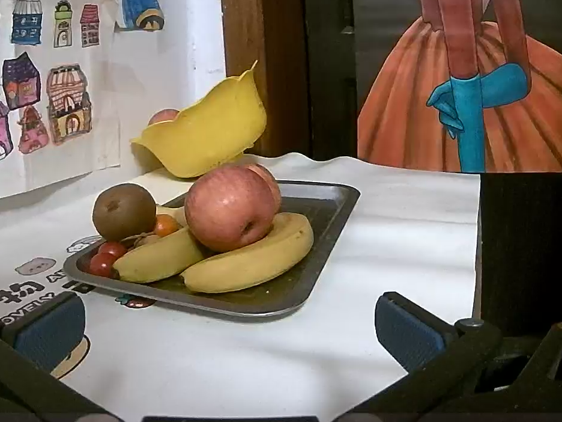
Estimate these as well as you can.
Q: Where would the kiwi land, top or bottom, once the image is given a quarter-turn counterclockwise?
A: Bottom
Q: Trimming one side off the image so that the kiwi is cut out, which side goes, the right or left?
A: Left
